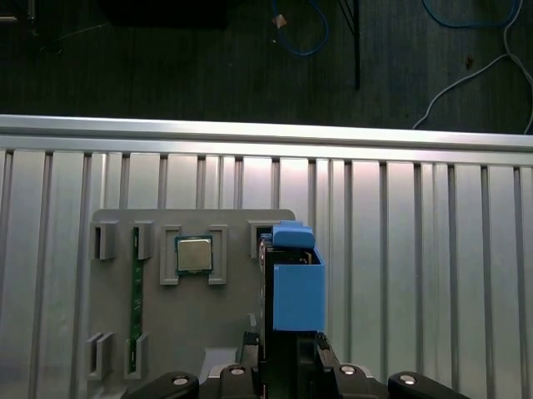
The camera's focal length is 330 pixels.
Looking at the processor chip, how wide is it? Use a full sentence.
The processor chip measures 3 cm across.

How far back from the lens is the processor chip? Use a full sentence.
From the viewpoint of this photo, the processor chip is 32 cm away.

